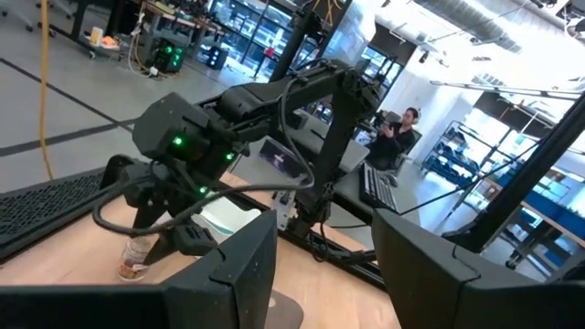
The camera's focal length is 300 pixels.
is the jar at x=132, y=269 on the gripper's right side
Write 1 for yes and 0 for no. 0
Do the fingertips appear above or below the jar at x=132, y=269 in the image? above
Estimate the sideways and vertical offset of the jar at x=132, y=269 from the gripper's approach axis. left 23.8 centimetres / down 21.9 centimetres
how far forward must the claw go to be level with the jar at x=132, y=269 about 24.1 centimetres
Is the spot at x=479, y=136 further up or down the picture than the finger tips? up
